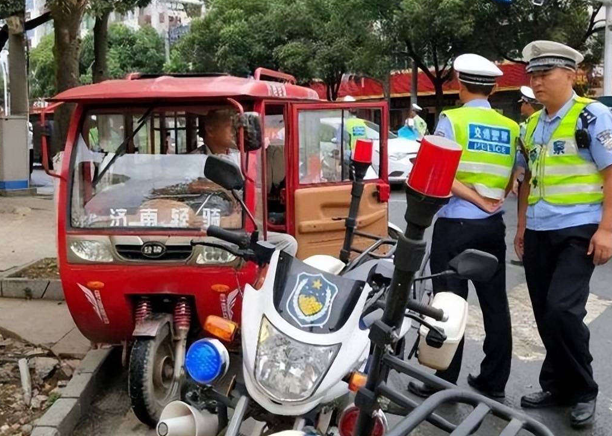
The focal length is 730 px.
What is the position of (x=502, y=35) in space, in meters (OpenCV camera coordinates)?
(5.21, -4.85, 19.39)

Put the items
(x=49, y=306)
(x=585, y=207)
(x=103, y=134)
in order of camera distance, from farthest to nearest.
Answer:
(x=49, y=306) → (x=103, y=134) → (x=585, y=207)

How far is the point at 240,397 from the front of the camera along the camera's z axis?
2.58m

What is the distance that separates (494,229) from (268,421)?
6.34 feet

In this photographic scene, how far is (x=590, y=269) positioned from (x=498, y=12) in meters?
16.5

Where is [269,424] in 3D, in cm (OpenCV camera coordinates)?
(-13, 75, 267)

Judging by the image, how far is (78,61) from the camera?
721cm

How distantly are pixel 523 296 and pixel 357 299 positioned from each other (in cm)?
439

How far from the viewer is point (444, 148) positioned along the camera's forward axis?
173 centimetres

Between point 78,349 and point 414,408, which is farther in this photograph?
point 78,349

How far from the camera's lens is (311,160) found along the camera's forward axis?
18.1ft

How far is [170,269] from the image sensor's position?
159 inches

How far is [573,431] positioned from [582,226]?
1.08 meters

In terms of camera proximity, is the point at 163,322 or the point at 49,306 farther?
the point at 49,306

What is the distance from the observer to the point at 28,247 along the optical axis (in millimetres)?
8808

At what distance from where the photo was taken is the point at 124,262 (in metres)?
4.07

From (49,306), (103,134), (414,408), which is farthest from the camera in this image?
(49,306)

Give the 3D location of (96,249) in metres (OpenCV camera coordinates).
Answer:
(-1.17, 0.17, 4.11)

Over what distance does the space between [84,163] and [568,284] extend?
275 centimetres

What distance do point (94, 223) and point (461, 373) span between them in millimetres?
2442

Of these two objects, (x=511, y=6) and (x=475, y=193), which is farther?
(x=511, y=6)

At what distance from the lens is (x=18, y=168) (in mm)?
14737

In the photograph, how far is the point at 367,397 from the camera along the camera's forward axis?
2135 mm
